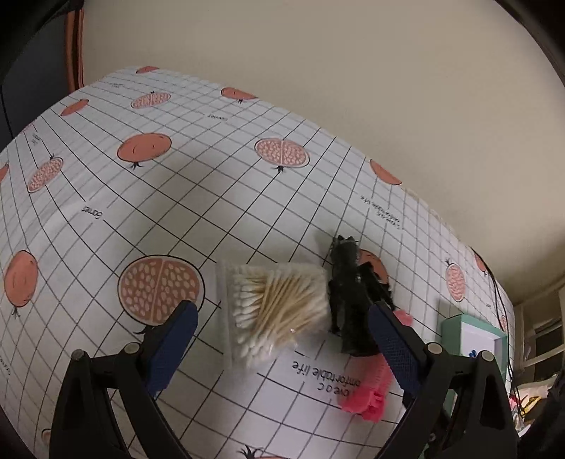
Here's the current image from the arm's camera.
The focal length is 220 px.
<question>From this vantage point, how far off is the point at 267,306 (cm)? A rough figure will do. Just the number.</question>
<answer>14</answer>
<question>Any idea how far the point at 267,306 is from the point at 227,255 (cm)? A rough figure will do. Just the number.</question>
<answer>6</answer>
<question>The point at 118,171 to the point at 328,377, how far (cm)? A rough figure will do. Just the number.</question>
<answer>29</answer>
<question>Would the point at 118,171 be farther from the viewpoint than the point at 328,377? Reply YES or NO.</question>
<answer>YES.</answer>
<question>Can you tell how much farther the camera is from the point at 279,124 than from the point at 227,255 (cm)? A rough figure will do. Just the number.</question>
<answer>12</answer>
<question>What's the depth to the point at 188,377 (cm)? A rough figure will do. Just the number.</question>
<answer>12</answer>
